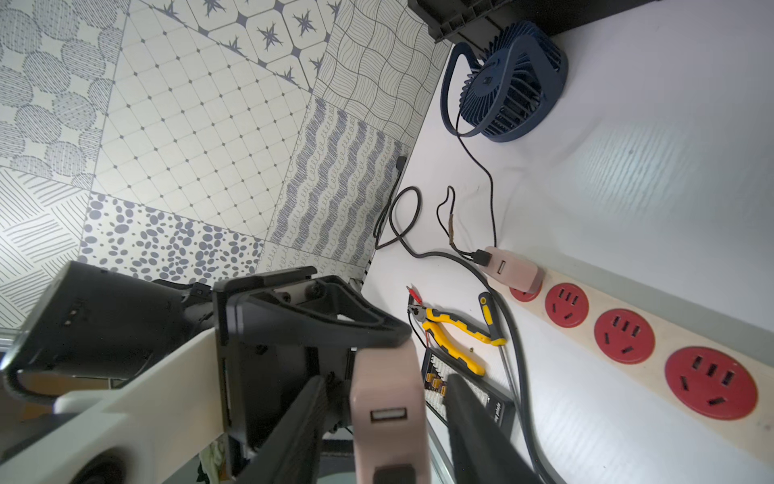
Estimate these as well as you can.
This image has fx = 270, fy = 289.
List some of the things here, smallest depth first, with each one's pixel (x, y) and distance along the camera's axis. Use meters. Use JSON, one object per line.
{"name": "pink USB charger", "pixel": [520, 274], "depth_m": 0.255}
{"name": "blue desk fan", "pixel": [522, 74], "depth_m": 0.324}
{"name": "yellow black screwdriver", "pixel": [490, 314], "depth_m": 0.330}
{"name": "black circuit board", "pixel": [437, 366], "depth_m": 0.377}

